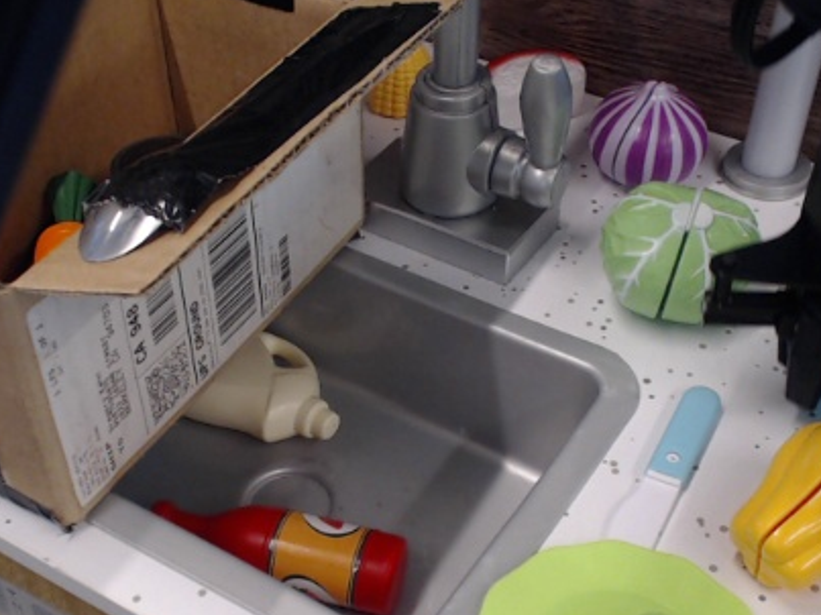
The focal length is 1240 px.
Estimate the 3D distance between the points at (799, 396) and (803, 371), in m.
0.015
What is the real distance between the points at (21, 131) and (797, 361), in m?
0.361
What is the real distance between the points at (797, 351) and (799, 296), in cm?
2.1
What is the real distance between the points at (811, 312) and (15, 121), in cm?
35.2
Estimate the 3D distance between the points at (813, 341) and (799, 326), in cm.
0.9
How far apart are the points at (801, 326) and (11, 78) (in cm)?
35.3
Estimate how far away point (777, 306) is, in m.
0.453
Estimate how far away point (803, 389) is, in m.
0.473
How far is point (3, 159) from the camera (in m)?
0.151
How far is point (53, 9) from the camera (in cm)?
14.6
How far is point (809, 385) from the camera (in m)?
0.471
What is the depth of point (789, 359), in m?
0.462
